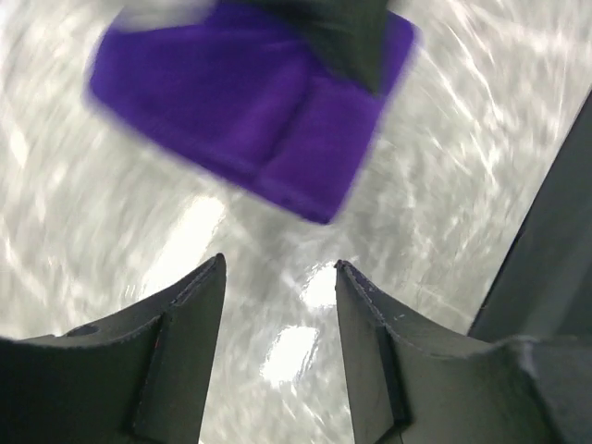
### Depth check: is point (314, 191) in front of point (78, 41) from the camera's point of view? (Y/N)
Y

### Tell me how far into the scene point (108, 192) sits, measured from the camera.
26.7 cm

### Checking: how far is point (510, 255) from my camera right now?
29.8 cm

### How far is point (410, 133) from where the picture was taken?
28.8 cm

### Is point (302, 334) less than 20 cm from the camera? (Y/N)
N

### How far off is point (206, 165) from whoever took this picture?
27.0 cm

